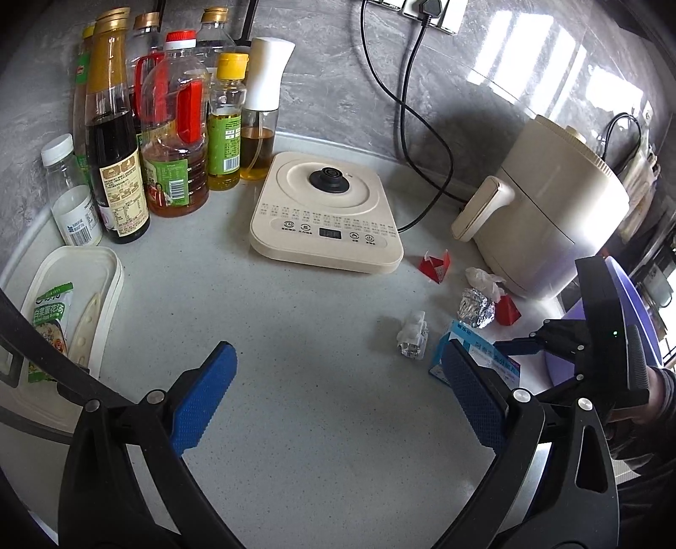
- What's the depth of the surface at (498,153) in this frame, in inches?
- Approximately 15.5 in.
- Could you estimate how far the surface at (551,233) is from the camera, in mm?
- Depth: 256 mm.
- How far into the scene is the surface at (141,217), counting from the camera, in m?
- 0.222 m, roughly.
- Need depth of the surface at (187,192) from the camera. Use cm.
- 25.1 cm.
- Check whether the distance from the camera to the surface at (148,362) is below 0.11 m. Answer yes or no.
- No.
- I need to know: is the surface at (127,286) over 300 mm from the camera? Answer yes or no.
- No.
